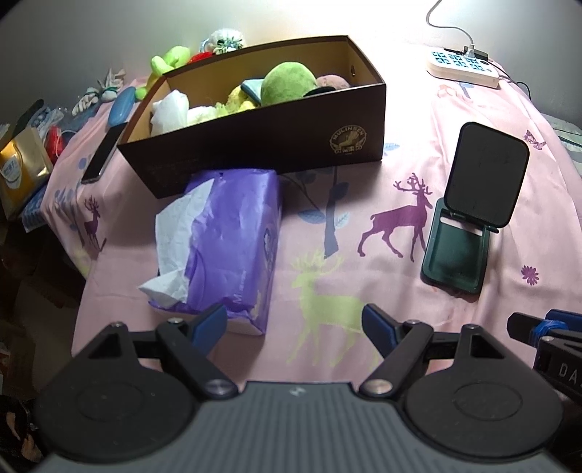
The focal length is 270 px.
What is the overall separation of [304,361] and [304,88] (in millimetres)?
293

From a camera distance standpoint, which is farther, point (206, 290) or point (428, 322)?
point (428, 322)

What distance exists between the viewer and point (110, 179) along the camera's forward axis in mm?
429

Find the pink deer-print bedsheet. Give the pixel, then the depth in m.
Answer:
(382, 175), 0.317 m

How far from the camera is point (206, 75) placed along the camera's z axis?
380 mm

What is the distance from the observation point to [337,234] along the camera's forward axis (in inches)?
11.19

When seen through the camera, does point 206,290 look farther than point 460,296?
No

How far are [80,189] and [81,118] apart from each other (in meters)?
0.391

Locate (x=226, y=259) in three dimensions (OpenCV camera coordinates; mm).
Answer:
(-59, 14, 210)

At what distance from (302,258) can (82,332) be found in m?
0.314

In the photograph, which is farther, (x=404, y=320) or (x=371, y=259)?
(x=371, y=259)

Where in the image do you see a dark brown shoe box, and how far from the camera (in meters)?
(276,135), 0.272 meters

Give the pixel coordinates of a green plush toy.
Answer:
(289, 84)

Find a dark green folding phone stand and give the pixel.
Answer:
(473, 218)

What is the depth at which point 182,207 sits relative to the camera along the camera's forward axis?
241 millimetres

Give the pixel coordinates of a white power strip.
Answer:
(464, 69)

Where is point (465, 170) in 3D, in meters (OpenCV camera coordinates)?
(0.144, -0.062, 0.199)

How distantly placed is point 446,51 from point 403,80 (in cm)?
22.7

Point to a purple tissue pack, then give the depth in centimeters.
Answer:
(233, 240), 21.9 centimeters

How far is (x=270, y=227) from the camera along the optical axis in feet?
0.825

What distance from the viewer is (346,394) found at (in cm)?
5.6

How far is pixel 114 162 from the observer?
17.78 inches

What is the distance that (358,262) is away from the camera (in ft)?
0.846
